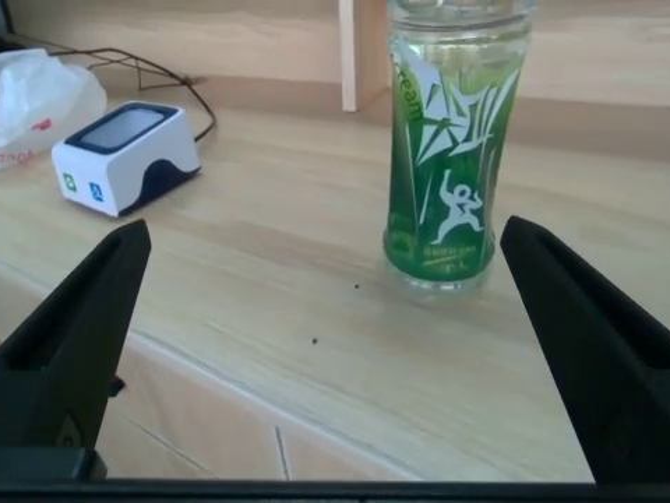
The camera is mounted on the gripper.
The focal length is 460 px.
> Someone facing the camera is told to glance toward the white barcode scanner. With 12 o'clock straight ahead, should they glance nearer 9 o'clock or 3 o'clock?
3 o'clock
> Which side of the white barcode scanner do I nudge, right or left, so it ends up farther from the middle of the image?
right
